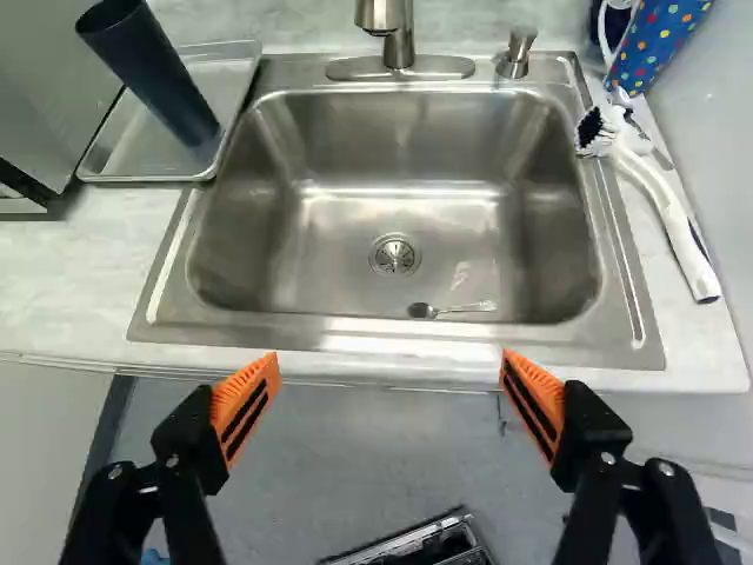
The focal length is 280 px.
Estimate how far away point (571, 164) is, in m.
0.417
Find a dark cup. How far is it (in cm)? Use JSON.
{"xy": [146, 71], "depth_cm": 34.0}
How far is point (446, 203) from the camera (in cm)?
63.9
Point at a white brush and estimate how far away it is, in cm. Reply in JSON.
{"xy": [665, 211], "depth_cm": 35.3}
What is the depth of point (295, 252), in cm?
60.9
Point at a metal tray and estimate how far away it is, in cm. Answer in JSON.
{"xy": [110, 155], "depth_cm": 45.5}
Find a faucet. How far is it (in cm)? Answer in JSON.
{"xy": [401, 41], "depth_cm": 43.1}
